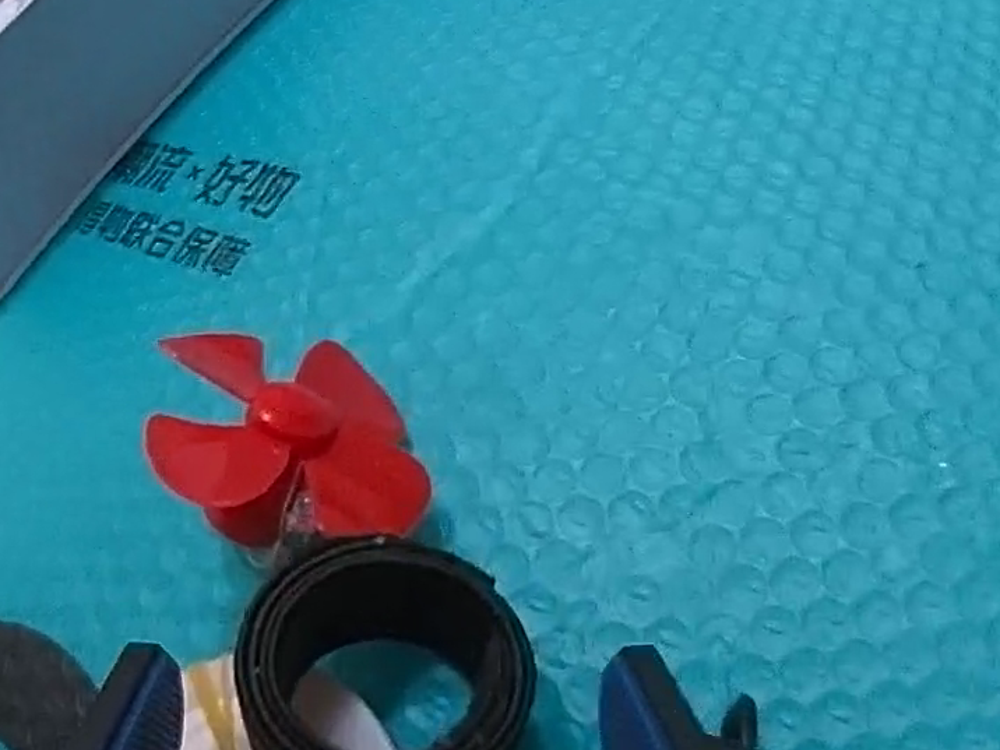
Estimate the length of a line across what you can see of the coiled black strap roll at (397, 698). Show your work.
Actual span ~ 3.9 cm
Endpoints: (237, 645), (519, 739)
Span in the image = sqrt((519 - 237)**2 + (739 - 645)**2) = 297 px
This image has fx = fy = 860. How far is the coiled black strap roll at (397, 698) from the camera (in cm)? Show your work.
Depth = focal length * actual span / span in the image = 860 * 3.9 / 297 = 11.3 cm
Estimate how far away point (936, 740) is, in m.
0.105
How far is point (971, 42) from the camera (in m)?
0.149
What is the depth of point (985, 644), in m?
0.108
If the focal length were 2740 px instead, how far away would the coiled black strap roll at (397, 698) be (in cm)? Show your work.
Depth = focal length * actual span / span in the image = 2740 * 3.9 / 297 = 36.0 cm
